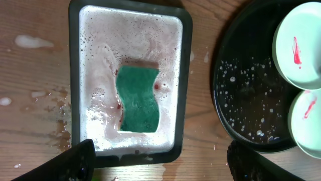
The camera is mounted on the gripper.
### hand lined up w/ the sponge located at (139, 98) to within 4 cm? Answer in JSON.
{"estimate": false}

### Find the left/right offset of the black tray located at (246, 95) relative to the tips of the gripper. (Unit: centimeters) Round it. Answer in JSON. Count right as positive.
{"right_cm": 19}

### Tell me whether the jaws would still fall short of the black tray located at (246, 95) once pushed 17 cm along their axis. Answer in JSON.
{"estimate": true}

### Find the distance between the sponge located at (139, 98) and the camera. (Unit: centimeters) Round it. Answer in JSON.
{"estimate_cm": 28}

